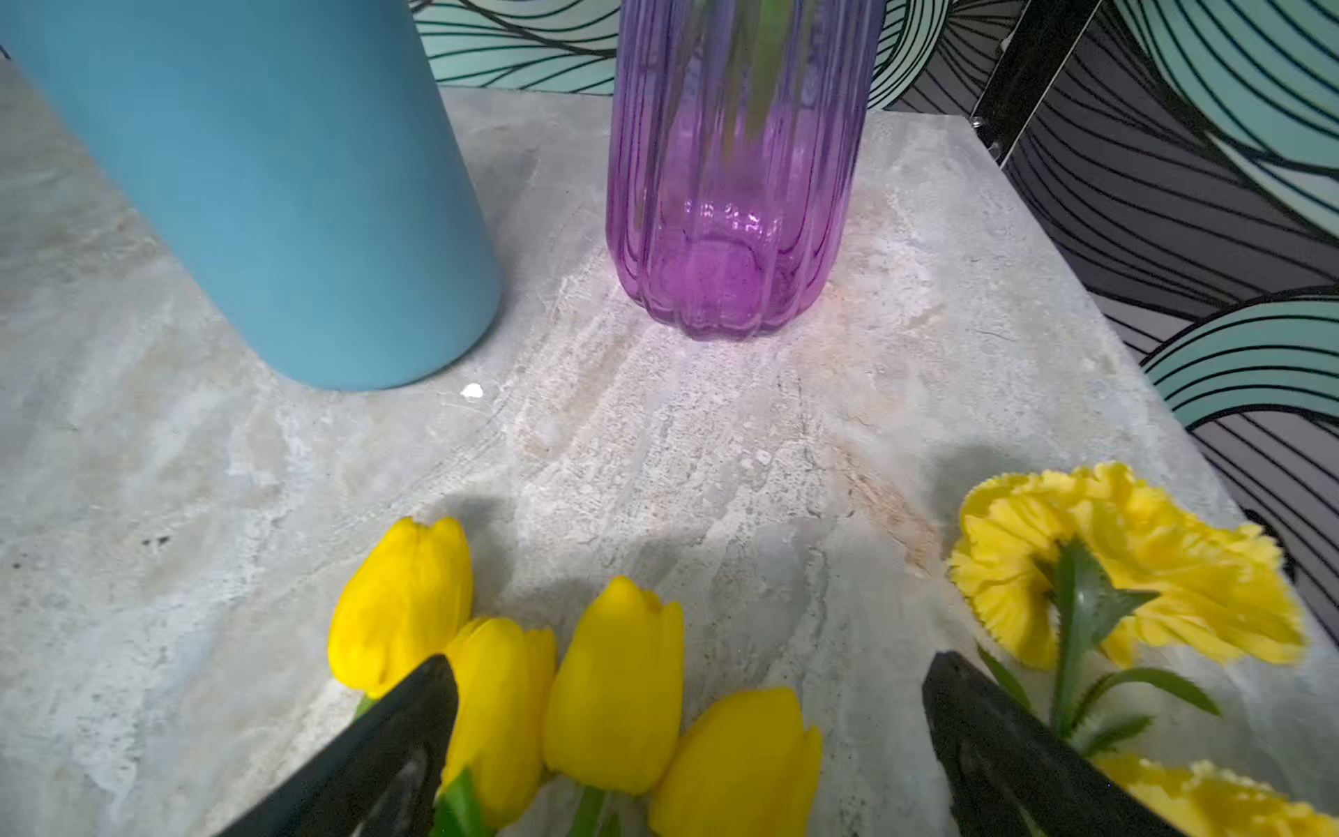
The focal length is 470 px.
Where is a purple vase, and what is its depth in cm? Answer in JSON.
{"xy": [741, 88], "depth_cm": 15.4}
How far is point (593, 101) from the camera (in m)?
0.359
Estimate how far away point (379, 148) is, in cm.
14.0
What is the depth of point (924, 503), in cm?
19.0
